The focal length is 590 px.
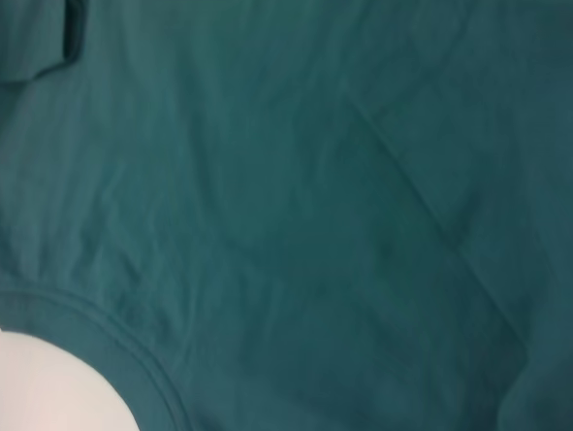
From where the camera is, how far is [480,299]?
20.5 cm

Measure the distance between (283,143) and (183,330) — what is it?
99 mm

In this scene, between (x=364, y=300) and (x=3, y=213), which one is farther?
(x=3, y=213)

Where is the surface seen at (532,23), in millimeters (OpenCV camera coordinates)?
(87, -68, 208)

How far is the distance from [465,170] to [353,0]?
0.305ft

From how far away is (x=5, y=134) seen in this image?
1.248 feet

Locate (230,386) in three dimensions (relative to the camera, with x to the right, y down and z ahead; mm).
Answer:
(-24, 73, 253)

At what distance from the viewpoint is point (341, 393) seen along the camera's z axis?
227 millimetres

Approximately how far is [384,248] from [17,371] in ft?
0.776

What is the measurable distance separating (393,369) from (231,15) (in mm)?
185

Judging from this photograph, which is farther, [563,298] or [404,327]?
[404,327]

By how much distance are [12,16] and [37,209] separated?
0.432 ft

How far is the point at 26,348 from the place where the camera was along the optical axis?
34.2cm

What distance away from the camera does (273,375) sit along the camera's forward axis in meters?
0.243

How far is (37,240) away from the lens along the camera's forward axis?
34.9cm

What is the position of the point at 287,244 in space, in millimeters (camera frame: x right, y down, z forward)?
(0, 12, 252)

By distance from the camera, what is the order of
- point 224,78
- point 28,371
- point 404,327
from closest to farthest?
point 404,327 → point 224,78 → point 28,371

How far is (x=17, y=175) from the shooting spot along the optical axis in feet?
1.207

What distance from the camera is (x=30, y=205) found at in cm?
35.7

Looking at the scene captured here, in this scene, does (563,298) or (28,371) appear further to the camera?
(28,371)

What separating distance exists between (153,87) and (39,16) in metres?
0.118

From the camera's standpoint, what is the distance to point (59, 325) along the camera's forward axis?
1.075 feet

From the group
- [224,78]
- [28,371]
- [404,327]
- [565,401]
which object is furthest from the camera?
[28,371]
